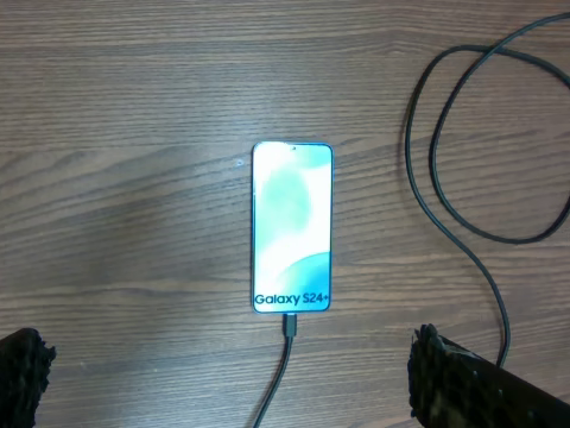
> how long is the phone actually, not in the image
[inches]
6.2
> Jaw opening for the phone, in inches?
2.9
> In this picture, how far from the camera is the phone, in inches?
14.0
